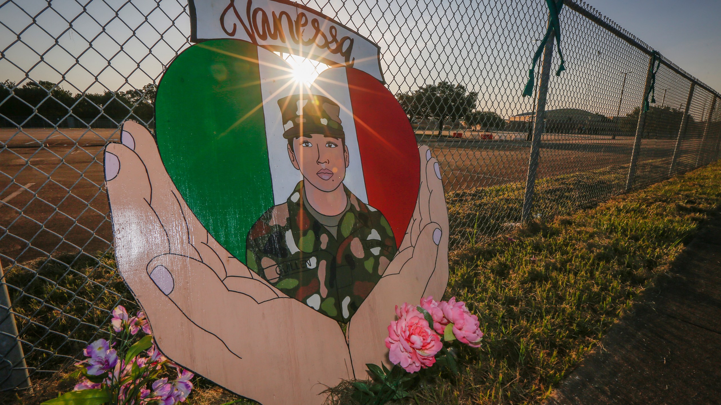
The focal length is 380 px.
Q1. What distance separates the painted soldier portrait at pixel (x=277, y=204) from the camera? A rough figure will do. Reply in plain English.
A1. Estimated at 111 centimeters.

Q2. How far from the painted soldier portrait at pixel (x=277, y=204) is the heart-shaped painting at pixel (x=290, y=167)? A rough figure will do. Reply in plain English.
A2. Around 12 centimeters, point to point.

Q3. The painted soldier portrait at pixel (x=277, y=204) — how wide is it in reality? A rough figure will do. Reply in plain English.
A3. It's about 96 centimeters across.

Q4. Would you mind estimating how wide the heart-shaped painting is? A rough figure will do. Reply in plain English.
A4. Best guess: 89 centimeters.

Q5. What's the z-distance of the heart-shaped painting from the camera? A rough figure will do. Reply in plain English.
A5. It's about 115 centimeters away.

